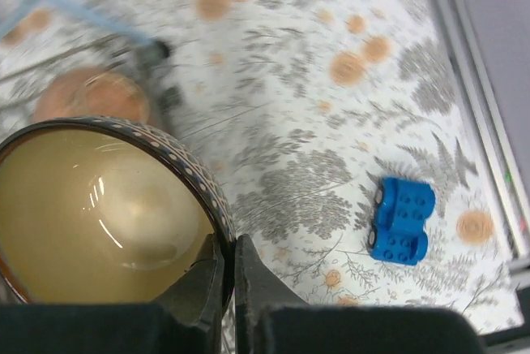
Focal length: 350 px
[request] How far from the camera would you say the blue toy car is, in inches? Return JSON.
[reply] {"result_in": 14.8}
